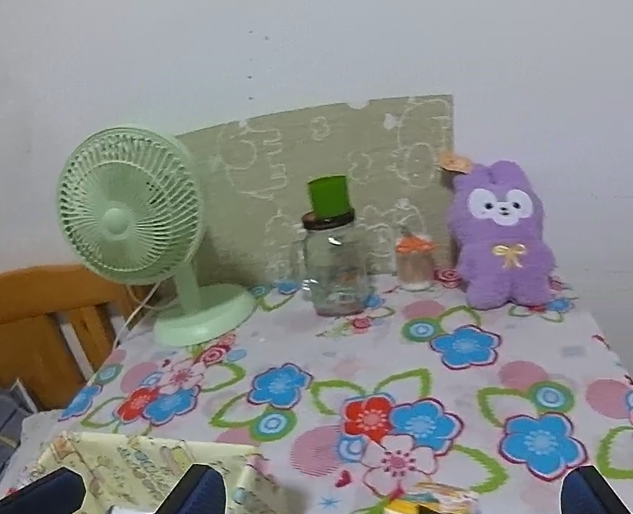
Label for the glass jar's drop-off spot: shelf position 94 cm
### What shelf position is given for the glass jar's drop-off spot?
The shelf position given for the glass jar is 94 cm.

### Estimate depth: the purple plush rabbit at column 499, row 234. I need it in inches. Answer in a sentence.
The purple plush rabbit at column 499, row 234 sits about 21.4 inches away.

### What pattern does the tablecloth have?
It has a colorful floral pattern with blue, red and pink flowers on a pale background.

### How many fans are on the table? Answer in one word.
One

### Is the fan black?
No, it's light green.

